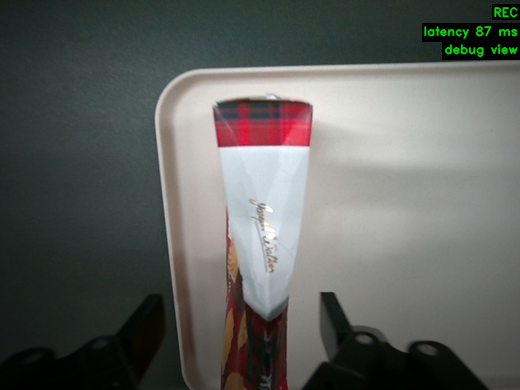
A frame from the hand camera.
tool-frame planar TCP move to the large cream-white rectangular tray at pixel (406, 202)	Right: 12 centimeters / up: 4 centimeters.
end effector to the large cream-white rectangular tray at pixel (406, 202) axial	9 centimeters.
